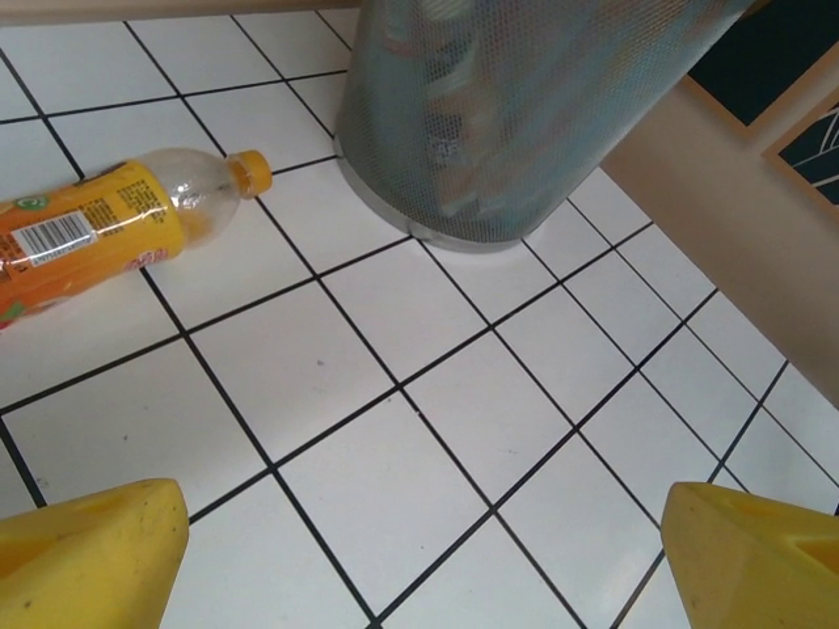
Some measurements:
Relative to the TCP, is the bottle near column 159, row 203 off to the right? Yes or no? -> no
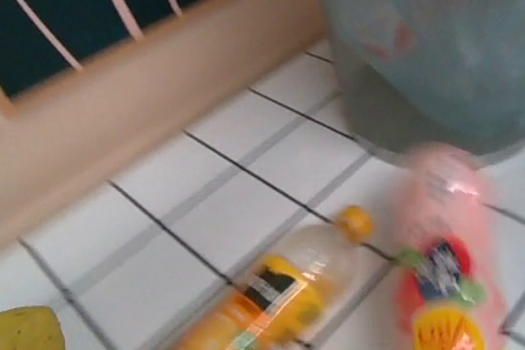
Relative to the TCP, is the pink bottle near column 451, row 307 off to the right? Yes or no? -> yes
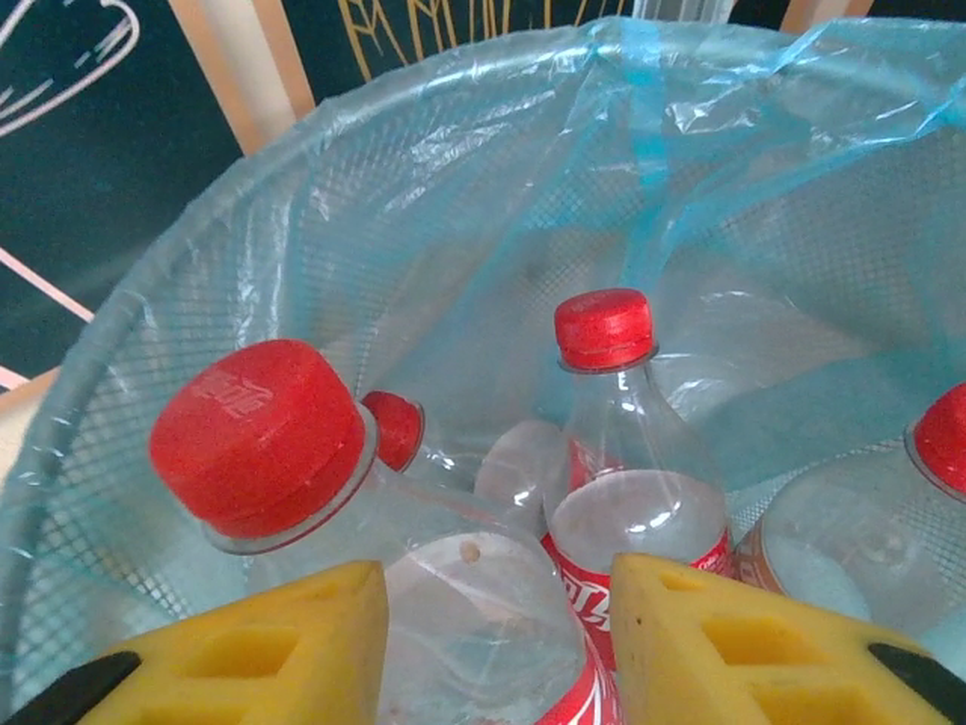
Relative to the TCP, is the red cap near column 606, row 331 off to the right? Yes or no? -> yes
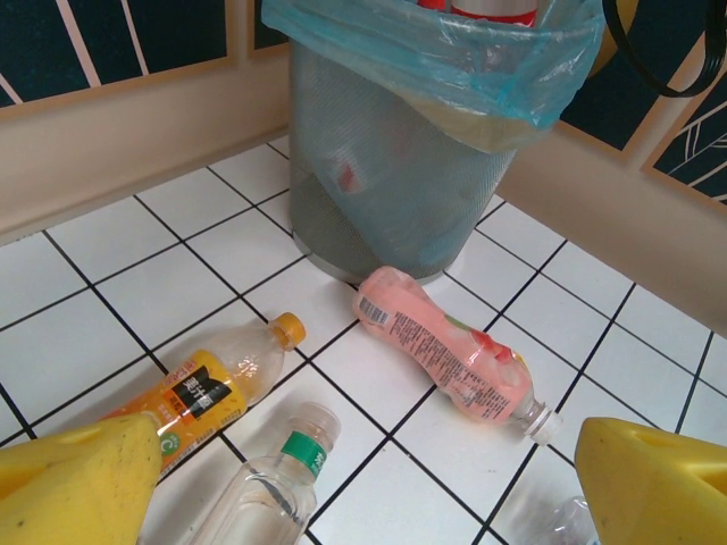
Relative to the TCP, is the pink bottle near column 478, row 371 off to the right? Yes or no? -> yes
